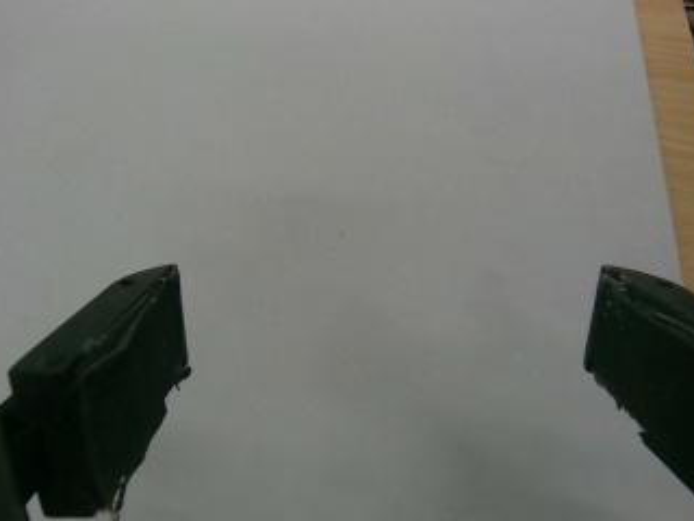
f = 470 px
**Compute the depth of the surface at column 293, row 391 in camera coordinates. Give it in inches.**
Somewhere near 5.8 inches.

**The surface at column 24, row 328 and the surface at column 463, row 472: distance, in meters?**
My estimate is 0.148 meters.

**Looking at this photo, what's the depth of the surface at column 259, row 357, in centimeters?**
I'd say 15.3 centimeters.

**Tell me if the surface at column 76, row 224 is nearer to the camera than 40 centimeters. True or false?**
true

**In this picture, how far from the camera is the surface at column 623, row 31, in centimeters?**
The depth is 25.2 centimeters.

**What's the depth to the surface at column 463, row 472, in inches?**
Depth: 5.3 inches.

